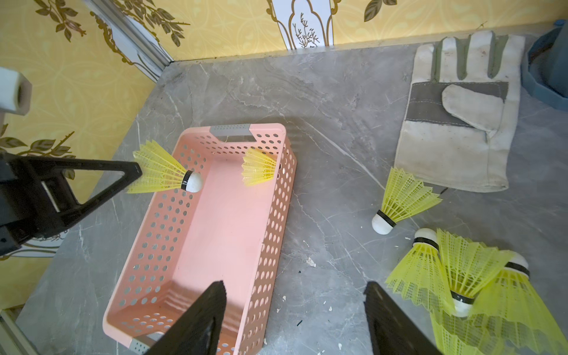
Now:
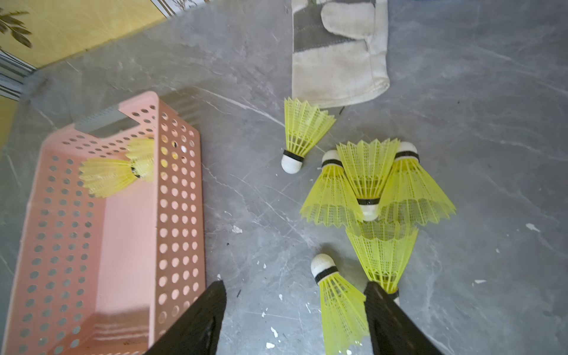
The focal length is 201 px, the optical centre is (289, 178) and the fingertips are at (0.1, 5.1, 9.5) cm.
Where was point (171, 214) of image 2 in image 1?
[269, 232]
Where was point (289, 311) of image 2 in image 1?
out of view
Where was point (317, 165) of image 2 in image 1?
[406, 235]
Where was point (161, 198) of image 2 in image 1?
[268, 218]
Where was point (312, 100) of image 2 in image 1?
[415, 172]
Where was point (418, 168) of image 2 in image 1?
[528, 288]
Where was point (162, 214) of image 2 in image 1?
[266, 231]
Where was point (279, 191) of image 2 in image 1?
[361, 244]
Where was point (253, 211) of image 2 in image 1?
[331, 252]
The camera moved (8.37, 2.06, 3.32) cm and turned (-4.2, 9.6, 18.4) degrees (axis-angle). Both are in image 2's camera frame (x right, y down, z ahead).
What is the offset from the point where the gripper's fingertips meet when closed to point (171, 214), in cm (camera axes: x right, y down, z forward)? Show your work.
In image 1: (269, 232)
Lens distortion: small
Corrected for the turn = (269, 232) rotated by (4.2, -9.6, -18.4) degrees = (251, 227)
Disparity in x = 251 - 171 = 80 px
Pixels from centre = 251 - 289 = -38 px
Depth = (focal length * move right - pixels from centre * move ahead) / disparity = (201 * 8.37 - (-38) * 3.32) / 80 = (1682.37 - (-126.16)) / 80 = 1808.53 / 80 = 22.6 cm
Right of the camera: about -13.4 cm
Down from the camera: about 3.8 cm
Offset = (right, down, depth) - fingertips = (-13.4, 3.8, 22.6) - (0.1, 5.1, 9.5) = (-13.5, -1.3, 13.1) cm
Would the fingertips close on that exact spot? no
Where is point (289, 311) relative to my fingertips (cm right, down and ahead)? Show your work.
In image 1: out of view, so can't triangulate
Depth by eye: about 22.9 cm
Right of the camera: about -0.1 cm
Down from the camera: about 14.2 cm
Offset = (right, down, depth) - fingertips = (-0.1, 14.2, 22.9) - (0.1, 5.1, 9.5) = (-0.2, 9.1, 13.4) cm
Would the fingertips close on that exact spot? no
